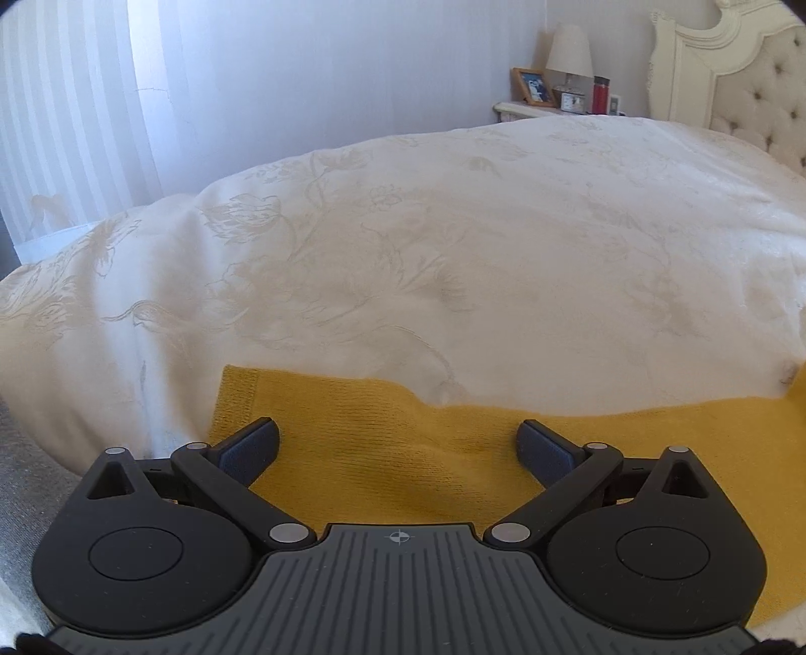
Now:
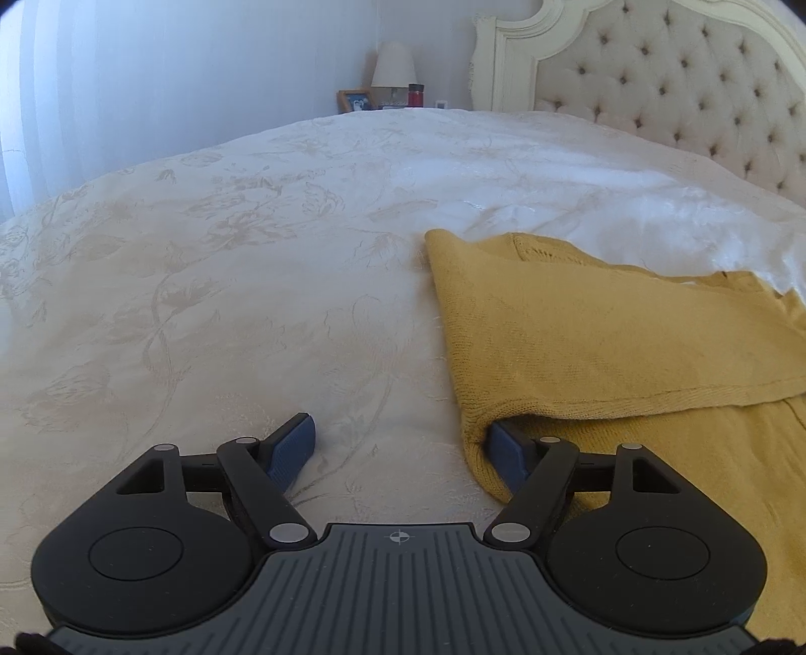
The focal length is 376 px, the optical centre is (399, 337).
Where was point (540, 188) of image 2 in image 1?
out of view
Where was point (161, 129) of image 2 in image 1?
[336, 84]
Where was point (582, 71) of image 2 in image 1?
[758, 96]
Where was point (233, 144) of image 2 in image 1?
[517, 134]
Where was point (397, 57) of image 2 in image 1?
[574, 43]
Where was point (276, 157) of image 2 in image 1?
[598, 175]
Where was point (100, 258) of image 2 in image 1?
[528, 315]
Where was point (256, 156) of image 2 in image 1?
[572, 166]
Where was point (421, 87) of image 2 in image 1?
[606, 81]
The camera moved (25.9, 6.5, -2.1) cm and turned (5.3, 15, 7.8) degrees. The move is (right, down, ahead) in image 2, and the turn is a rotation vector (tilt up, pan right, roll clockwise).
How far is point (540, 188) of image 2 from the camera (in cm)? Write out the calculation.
Same point in image 1: out of view, so can't triangulate
Depth by eye ≈ 39.4 cm
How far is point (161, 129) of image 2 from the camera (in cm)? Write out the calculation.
Same point in image 1: (336, 84)
Lens distortion: too large to triangulate
Depth by eye ≈ 90.2 cm
